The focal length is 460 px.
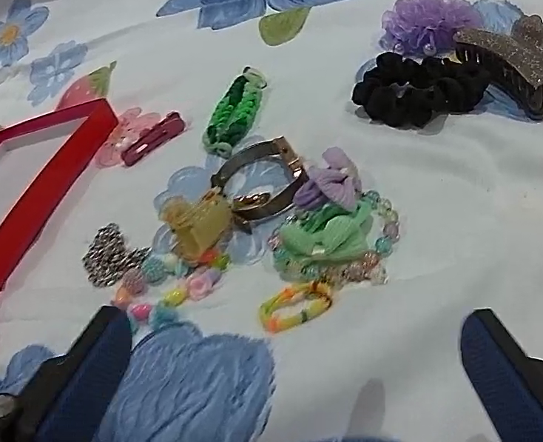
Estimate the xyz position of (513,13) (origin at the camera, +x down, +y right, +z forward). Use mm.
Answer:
(-177, 208, 324)

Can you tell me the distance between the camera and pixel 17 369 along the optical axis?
0.744 ft

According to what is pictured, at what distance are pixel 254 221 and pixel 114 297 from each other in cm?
9.3

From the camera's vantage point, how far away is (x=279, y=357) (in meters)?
0.176

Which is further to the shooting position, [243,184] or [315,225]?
[243,184]

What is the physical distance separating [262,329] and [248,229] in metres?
0.075

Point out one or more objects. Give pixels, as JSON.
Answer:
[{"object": "beaded bracelet", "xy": [296, 306]}]

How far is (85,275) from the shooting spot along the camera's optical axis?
277 mm

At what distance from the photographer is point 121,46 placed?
1.630 ft

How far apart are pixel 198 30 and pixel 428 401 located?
1.399 feet

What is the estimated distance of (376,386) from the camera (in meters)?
0.161

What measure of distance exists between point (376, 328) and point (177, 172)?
19.5cm

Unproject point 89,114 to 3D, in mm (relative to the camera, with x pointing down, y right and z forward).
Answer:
(-93, -163, 377)

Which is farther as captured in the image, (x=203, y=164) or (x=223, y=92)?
(x=223, y=92)

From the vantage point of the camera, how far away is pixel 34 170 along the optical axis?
0.411 m

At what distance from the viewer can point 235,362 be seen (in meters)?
0.179

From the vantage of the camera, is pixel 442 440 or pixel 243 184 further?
pixel 243 184

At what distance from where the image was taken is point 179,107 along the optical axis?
0.380 metres
